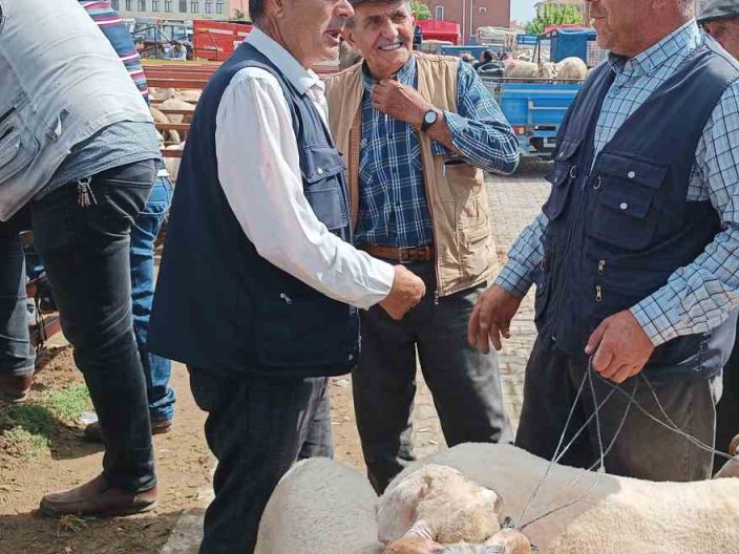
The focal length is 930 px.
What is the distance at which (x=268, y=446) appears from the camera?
115 inches

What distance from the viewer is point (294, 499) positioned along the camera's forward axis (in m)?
2.72

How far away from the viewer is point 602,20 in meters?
2.76

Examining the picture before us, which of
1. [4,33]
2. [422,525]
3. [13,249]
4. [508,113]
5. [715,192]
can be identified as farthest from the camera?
[508,113]

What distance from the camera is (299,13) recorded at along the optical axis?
287 cm

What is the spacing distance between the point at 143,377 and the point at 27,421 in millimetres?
1204

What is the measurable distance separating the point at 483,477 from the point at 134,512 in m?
2.17

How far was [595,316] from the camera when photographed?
2.69 m

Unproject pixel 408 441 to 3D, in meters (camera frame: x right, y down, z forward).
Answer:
(0.17, 0.71, 4.03)

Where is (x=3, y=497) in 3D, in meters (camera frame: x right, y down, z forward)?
(-1.55, 0.94, 4.22)

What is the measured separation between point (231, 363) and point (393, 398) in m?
1.20

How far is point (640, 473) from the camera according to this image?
9.08 feet

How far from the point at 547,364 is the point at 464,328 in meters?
0.72

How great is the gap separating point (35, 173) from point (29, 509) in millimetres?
1487

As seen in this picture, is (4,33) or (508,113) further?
(508,113)

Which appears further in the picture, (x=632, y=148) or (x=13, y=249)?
(x=13, y=249)

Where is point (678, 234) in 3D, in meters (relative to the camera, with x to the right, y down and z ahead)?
(0.89, -0.12, 2.59)

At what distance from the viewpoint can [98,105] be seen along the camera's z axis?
3.65 metres

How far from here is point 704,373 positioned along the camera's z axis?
8.73 ft

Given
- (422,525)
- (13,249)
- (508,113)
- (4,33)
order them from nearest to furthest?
(422,525), (4,33), (13,249), (508,113)

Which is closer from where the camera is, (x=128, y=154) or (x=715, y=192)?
(x=715, y=192)

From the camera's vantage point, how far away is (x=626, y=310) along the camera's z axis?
8.28 feet

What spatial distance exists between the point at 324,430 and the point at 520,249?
3.07 feet
